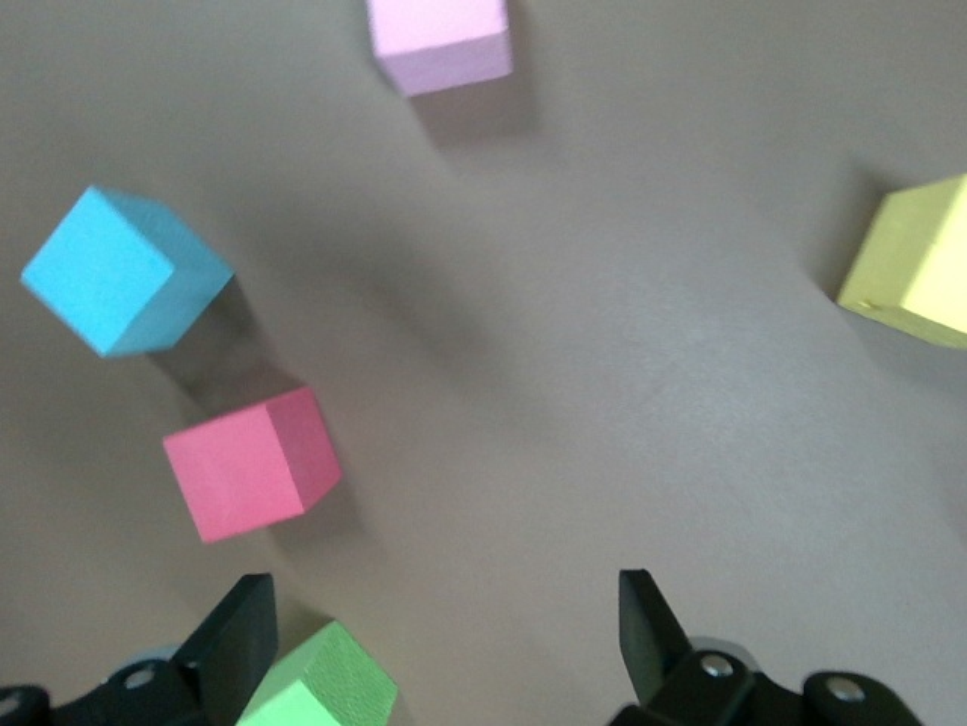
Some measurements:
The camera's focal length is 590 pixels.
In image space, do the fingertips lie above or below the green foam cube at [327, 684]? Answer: Above
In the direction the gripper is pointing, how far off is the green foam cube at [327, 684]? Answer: 14.4 centimetres
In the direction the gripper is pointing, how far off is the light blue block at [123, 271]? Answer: 13.7 centimetres
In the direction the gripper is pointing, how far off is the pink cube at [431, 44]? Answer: 12.3 centimetres
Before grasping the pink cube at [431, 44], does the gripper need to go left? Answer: Yes
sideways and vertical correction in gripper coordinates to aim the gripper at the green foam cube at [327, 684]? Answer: 7.6 centimetres to the left, then 13.4 centimetres down
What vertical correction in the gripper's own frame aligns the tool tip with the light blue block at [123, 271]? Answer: 9.1 centimetres up
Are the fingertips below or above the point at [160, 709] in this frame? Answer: Above
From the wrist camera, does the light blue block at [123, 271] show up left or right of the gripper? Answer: Left
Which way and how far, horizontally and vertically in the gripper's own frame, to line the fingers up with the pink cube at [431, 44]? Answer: 1.3 centimetres to the left, then 19.2 centimetres up
